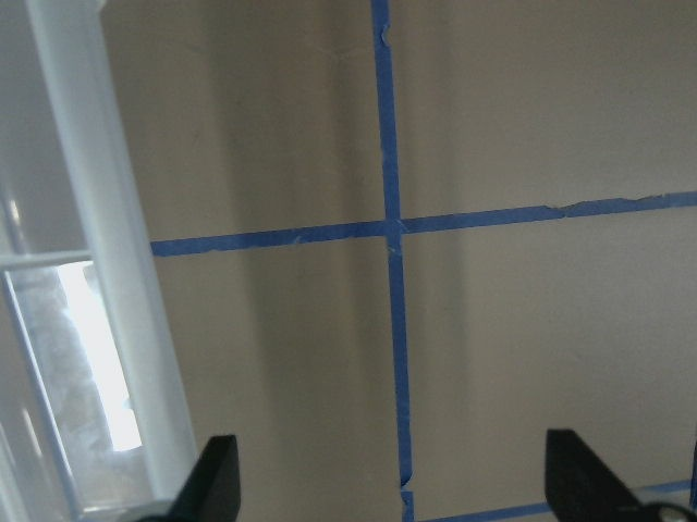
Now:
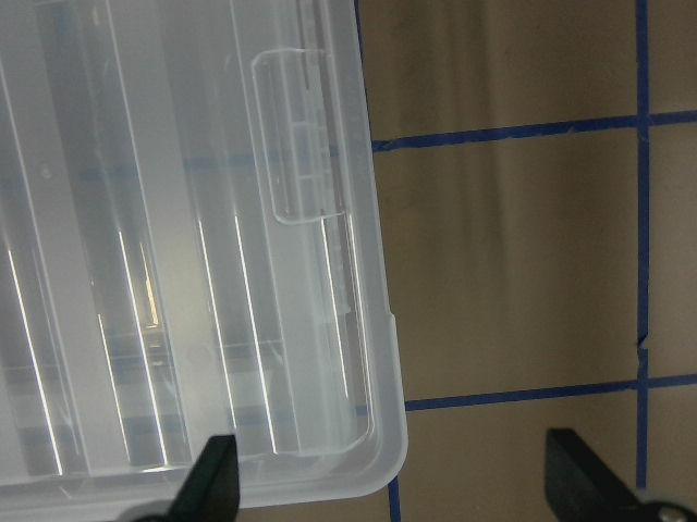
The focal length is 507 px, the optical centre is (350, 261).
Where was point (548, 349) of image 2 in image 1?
[290, 499]
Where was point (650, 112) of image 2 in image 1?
[402, 217]
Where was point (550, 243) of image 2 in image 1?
[282, 379]
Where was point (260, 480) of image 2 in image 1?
out of view
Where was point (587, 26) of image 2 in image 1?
[309, 102]
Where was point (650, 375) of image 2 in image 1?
[418, 518]
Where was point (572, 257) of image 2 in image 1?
[311, 394]
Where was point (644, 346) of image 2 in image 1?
[408, 488]
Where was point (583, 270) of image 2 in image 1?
[327, 408]
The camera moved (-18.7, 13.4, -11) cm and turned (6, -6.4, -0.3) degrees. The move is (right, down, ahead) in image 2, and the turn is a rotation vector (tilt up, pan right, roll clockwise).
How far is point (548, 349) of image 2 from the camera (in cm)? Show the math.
In image 1: (290, 499)
Lens distortion: small
Corrected for the turn = (290, 499) rotated by (-6, 6.4, 0.3) degrees = (344, 565)
Shift in y = 565 - 349 = 216 px
Pixels from centre = 565 - 261 = 304 px
Depth = (focal length * move down - pixels from centre * move ahead) / shift = (507 * 13.4 - 304 * (-11)) / 216 = (6793.8 - (-3344)) / 216 = 10137.8 / 216 = 46.9 cm
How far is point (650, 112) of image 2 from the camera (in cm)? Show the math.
In image 1: (402, 217)
Lens distortion: small
Corrected for the turn = (402, 217) rotated by (-6, 6.4, 0.3) degrees = (460, 270)
Shift in x = 460 - 650 = -190 px
Pixels from centre = 460 - 350 = 110 px
Depth = (focal length * move right - pixels from centre * move ahead) / shift = (507 * (-18.7) - 110 * (-11)) / (-190) = (-9480.9 - (-1210)) / (-190) = -8270.9 / (-190) = 43.5 cm
